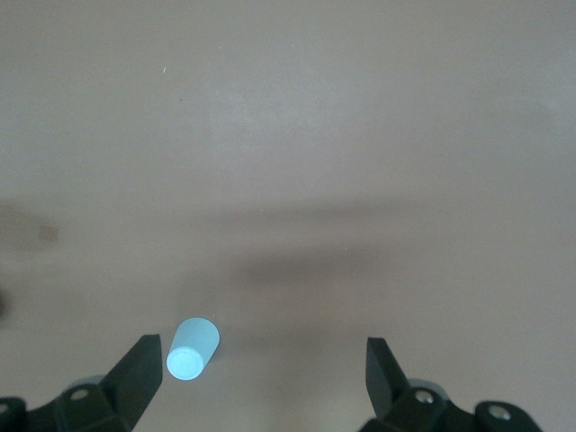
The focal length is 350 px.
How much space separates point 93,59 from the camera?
1.716ft

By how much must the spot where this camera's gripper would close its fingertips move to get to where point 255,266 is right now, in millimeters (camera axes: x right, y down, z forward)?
(-49, 24, 427)

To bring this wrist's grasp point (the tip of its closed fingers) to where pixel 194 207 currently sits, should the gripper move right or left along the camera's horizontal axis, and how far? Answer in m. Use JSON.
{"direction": "left", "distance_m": 0.145}

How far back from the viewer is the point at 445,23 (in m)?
0.53

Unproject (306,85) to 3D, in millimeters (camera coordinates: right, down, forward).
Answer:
(25, -205, 538)

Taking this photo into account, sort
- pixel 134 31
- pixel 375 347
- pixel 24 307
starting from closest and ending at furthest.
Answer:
pixel 375 347 → pixel 134 31 → pixel 24 307

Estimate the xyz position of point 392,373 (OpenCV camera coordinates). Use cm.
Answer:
(3.6, 5.5, 12.1)

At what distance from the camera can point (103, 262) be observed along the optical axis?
583 millimetres

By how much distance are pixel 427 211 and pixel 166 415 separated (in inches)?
23.51

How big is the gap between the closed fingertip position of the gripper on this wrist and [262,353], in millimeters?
494

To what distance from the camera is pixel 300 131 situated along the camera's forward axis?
1.807 ft

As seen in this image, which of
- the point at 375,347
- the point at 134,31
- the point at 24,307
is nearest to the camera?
the point at 375,347

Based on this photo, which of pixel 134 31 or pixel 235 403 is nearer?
pixel 134 31

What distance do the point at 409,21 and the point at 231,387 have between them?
68.2 centimetres

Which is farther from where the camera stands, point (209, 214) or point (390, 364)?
point (209, 214)

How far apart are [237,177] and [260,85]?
0.482 feet

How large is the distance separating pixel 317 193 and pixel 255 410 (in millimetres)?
420

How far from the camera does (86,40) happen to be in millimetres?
518

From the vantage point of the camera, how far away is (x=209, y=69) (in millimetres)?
530

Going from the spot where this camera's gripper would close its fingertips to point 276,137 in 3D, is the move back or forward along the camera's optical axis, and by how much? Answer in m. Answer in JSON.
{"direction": "forward", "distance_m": 0.388}

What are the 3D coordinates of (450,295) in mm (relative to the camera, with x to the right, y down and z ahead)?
(281, 138, 609)

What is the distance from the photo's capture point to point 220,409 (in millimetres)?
640

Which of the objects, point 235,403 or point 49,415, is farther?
point 235,403

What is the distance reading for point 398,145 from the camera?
0.56 metres

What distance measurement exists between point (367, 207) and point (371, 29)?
27.4 cm

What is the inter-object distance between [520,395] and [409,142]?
524 millimetres

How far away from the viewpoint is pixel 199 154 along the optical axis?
553 millimetres
